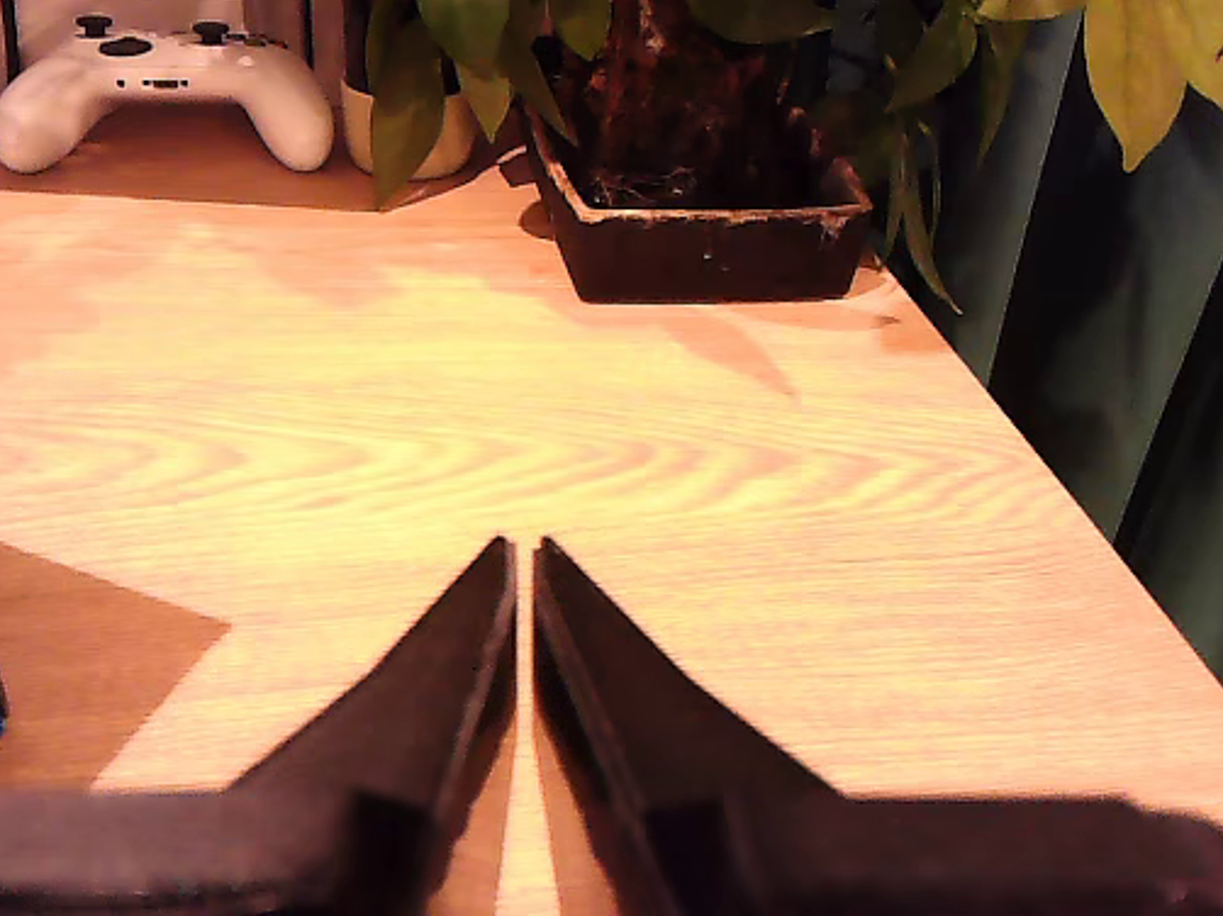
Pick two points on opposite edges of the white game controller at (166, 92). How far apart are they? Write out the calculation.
Real span: about 14.8 cm
Opposite edges: (3, 94), (319, 91)
Span in the image = sqrt((319 - 3)^2 + (94 - 91)^2) = 316 px
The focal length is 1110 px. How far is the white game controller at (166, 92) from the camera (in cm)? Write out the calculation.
Depth = focal length * real span / span in the image = 1110 * 14.8 / 316 = 52.0 cm
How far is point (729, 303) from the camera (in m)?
0.456
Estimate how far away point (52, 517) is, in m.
0.329
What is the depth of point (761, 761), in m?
0.082
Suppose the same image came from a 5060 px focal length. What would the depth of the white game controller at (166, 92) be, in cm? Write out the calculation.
Depth = focal length * real span / span in the image = 5060 * 14.8 / 316 = 237.0 cm
